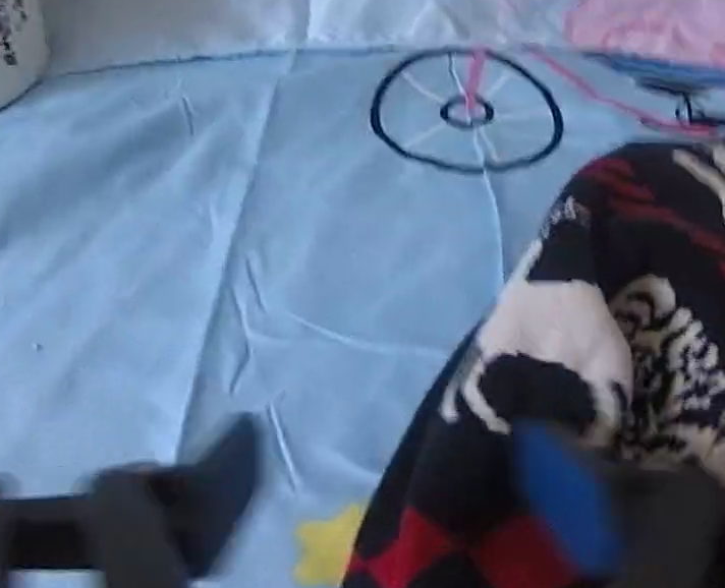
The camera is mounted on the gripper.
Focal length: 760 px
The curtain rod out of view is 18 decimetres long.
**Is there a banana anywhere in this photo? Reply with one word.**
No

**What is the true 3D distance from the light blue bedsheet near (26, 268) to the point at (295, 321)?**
9.8 cm

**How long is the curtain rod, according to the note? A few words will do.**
18 decimetres

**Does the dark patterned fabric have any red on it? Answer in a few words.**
Yes, it has red patches.

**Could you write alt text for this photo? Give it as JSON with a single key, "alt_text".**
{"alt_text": "A dark knitted item with red and cream patterns lies on light blue fabric printed with a wheel and a yellow shape, with blurry gripper jaws in the foreground."}

